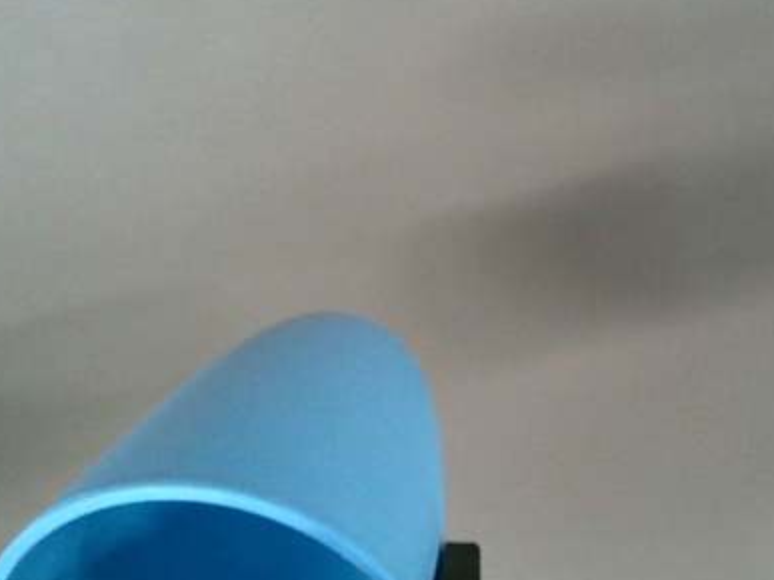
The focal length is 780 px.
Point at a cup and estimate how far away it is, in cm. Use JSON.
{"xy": [277, 491], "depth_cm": 12.1}
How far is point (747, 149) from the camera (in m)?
0.380
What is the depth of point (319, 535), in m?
0.120
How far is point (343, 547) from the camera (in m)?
0.121
